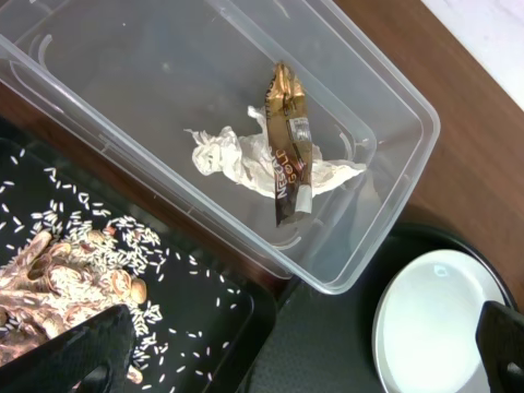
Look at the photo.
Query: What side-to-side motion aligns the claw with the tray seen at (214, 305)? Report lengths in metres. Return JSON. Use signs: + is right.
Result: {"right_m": -0.083}
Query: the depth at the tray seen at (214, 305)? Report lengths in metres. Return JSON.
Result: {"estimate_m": 0.311}
